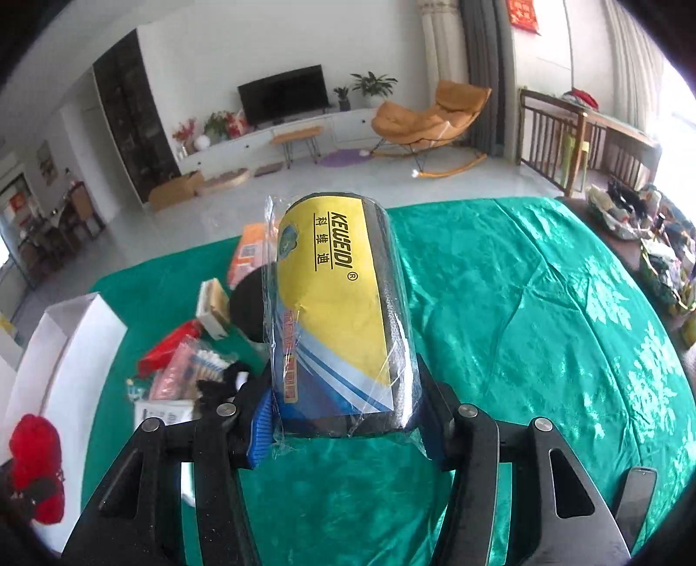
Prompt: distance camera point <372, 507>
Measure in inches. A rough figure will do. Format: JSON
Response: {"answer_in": 7}

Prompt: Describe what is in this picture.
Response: A black gripper holds a plastic-wrapped package with a yellow and blue label above a green cloth with assorted items on it, in a room with a television and a tan lounge chair in the background.

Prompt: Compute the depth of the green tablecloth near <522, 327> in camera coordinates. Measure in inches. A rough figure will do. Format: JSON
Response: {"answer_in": 11}

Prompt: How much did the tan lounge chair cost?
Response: Can't tell from the photo.

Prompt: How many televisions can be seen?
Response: One.

